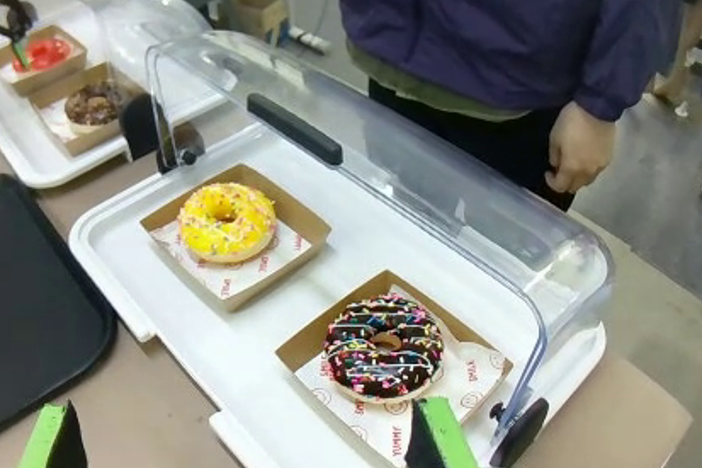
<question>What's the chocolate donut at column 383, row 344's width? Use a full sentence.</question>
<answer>The true width of the chocolate donut at column 383, row 344 is 9.0 centimetres.</answer>
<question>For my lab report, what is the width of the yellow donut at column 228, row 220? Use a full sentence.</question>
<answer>A grasp on the yellow donut at column 228, row 220 requires a jaw opening of about 9.1 centimetres.</answer>
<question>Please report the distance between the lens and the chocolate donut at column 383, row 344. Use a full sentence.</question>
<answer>The distance between the lens and the chocolate donut at column 383, row 344 is 46.6 centimetres.</answer>
